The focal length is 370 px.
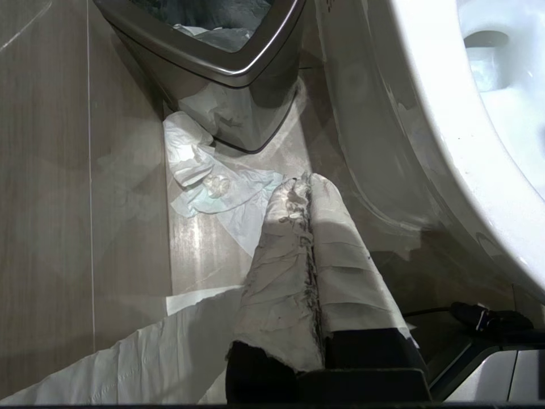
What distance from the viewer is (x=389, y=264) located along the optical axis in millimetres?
623

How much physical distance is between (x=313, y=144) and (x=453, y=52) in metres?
0.40

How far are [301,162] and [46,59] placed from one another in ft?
1.42

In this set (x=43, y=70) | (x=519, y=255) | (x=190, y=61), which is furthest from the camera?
(x=190, y=61)

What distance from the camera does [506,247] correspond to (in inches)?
10.31

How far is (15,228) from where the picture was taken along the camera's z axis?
26.9 cm

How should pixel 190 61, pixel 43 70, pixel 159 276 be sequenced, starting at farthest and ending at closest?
pixel 159 276 → pixel 190 61 → pixel 43 70

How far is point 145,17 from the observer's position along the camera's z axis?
42.5 cm

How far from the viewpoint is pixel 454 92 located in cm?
28.3

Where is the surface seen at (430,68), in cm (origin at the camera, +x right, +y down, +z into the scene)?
(12.2, -10.5, 28.6)

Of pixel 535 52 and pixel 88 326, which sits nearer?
pixel 88 326

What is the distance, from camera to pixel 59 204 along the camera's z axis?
33.0cm

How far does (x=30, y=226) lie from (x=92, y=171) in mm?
128

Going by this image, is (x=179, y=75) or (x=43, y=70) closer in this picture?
(x=43, y=70)

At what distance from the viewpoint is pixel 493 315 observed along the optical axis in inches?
19.09

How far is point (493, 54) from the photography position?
48.6 centimetres

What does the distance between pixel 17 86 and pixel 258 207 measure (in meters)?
0.41

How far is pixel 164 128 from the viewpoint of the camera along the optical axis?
66.5cm

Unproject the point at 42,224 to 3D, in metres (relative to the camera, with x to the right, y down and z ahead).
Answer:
(-0.190, 0.017, 0.302)

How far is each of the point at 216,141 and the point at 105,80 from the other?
0.768 ft

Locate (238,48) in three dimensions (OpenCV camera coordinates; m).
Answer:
(-0.041, -0.191, 0.452)

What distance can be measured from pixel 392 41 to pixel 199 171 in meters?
0.42

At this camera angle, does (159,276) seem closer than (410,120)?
No
